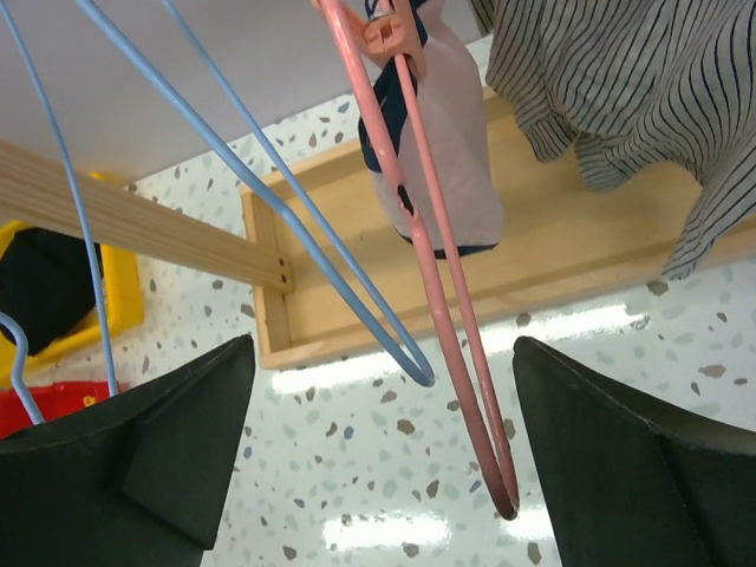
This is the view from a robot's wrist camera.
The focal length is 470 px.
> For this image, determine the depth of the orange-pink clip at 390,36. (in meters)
Around 0.175 m.
